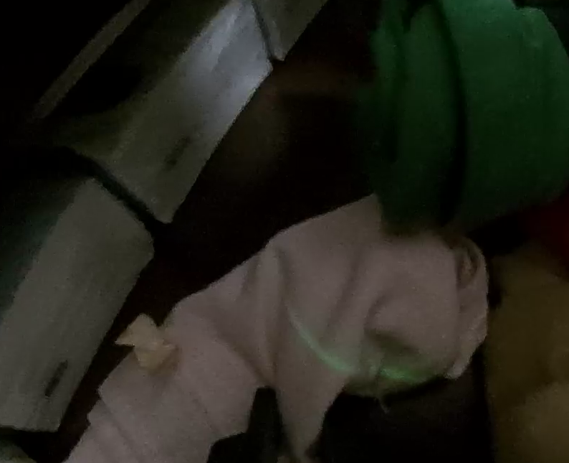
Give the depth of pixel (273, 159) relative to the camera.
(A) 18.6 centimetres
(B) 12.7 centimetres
A

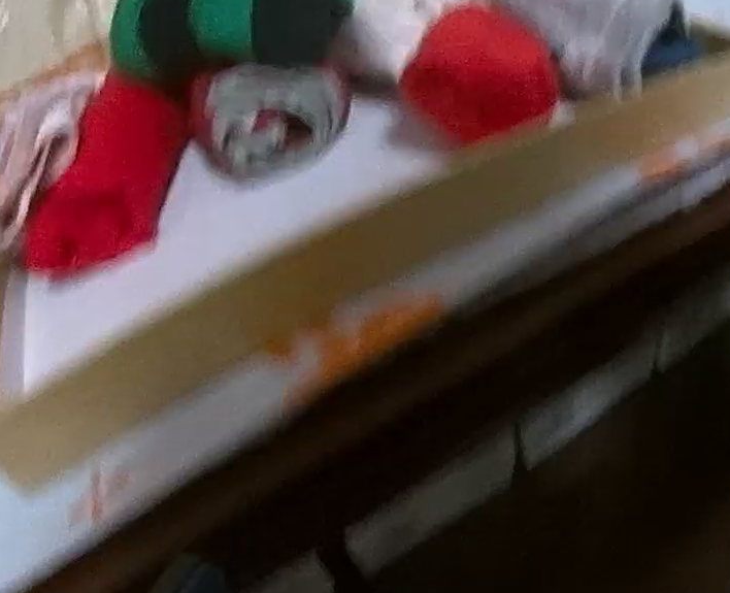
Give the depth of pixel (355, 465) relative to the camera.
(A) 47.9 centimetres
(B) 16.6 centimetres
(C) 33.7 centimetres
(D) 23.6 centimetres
B

